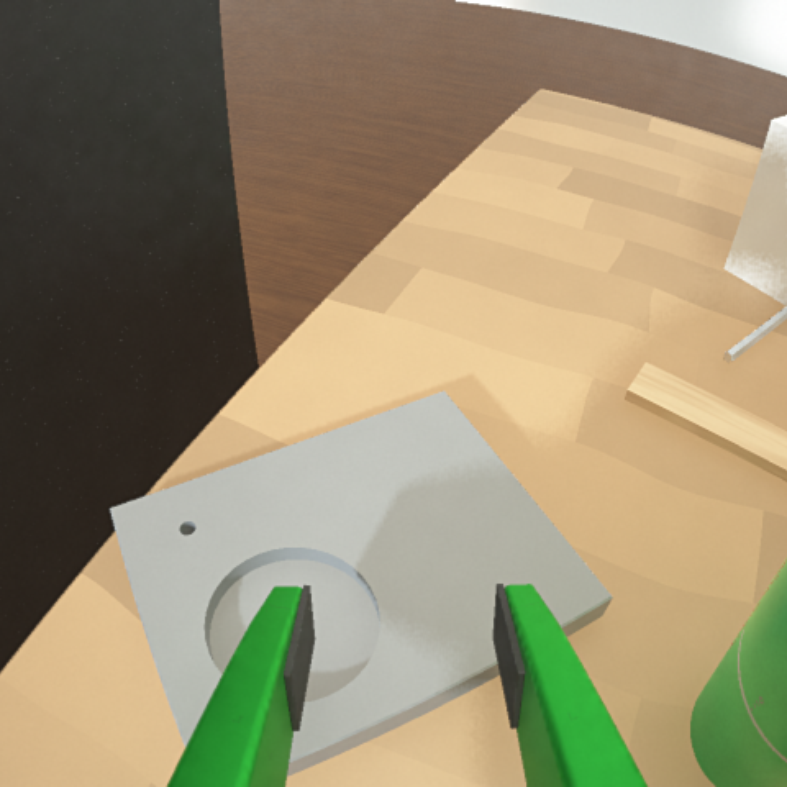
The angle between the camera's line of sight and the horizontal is 44°.
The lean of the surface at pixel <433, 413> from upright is 90°.
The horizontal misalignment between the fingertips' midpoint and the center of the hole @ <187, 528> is 5.7 cm.
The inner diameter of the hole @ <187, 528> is 0.4 cm.
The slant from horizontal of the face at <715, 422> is 1°.
